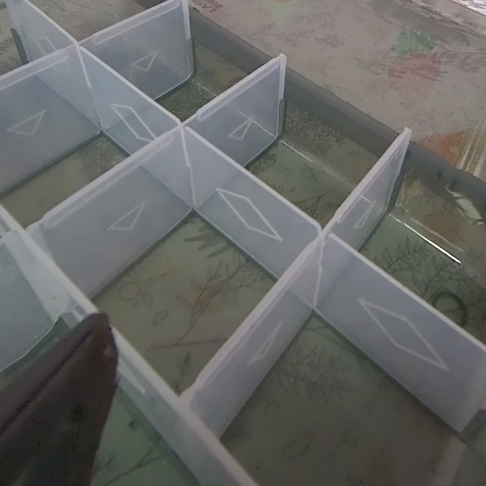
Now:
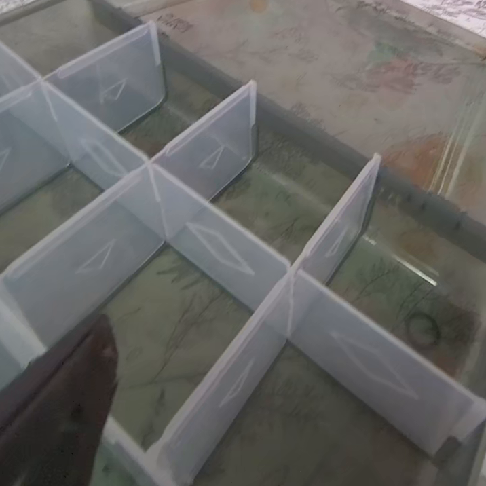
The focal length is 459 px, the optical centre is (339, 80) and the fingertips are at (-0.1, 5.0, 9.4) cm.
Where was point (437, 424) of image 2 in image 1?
[467, 398]
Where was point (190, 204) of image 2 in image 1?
[222, 168]
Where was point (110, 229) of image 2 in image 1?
[140, 192]
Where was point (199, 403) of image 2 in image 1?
[228, 358]
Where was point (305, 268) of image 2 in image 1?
[336, 233]
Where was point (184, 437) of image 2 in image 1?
[214, 388]
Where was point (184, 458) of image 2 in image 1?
[214, 411]
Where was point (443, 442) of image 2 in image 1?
[472, 417]
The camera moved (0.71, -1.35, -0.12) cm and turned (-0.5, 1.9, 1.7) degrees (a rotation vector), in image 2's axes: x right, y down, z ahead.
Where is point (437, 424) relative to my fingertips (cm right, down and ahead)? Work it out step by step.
Same point in image 1: (467, 398)
Lens distortion: small
Without the rotation = (467, 398) rotated by (0.5, -1.9, -1.7) degrees = (459, 386)
Parallax in y = 386 − 424 = -38 px
Pixels from centre = 386 − 80 = 306 px
Depth = (focal length × move down − pixels from centre × move ahead) / parallax = (459 × (-1.35) − 306 × (-0.12)) / (-38) = (-619.65 − (-36.72)) / (-38) = -582.93 / (-38) = 15.3 cm
Right of the camera ≈ 3.3 cm
Down from the camera ≈ 10.8 cm
From the fingertips = (right, down, depth) − fingertips = (3.3, 10.8, 15.3) − (-0.1, 5.0, 9.4) = (3.4, 5.8, 5.9) cm
Between the fingers? no
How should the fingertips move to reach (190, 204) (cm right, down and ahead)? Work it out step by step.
Same point in image 1: (222, 168)
Lens distortion: small, but non-square pixels can throw off triangulation
Estimated depth ≈ 18.5 cm
Right of the camera ≈ -6.0 cm
Down from the camera ≈ 4.7 cm
From the fingertips = (right, down, depth) − fingertips = (-6.0, 4.7, 18.5) − (-0.1, 5.0, 9.4) = (-5.9, -0.3, 9.1) cm
Between the fingers? no
